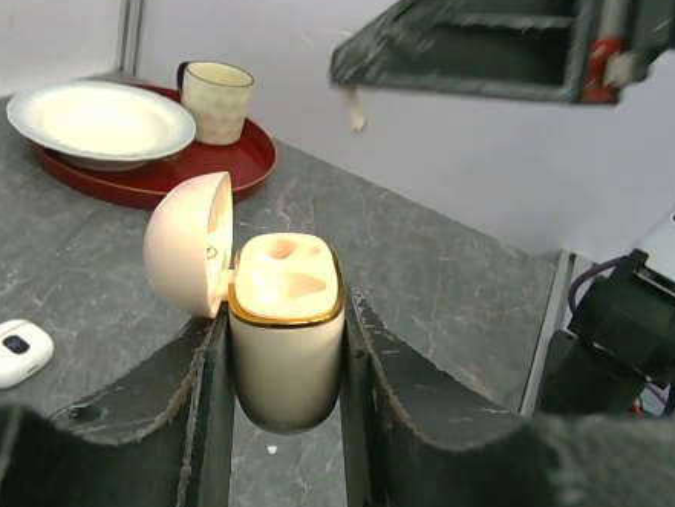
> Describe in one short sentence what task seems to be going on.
A gripper is holding a small case with its lid open, while another robot gripper hovers nearby.
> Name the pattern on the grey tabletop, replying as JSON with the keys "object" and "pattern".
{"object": "tabletop", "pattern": "marble-like veins"}
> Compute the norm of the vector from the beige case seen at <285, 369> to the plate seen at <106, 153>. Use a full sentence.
Between the beige case seen at <285, 369> and the plate seen at <106, 153>, the distance is 55.7 centimetres.
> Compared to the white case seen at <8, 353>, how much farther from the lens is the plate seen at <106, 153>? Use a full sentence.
The depth offset of the plate seen at <106, 153> relative to the white case seen at <8, 353> is 21.4 centimetres.
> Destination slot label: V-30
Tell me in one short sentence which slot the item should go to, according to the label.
The item should go to slot V-30.
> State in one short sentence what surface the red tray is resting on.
The red tray is resting on a grey, stone-look tabletop.
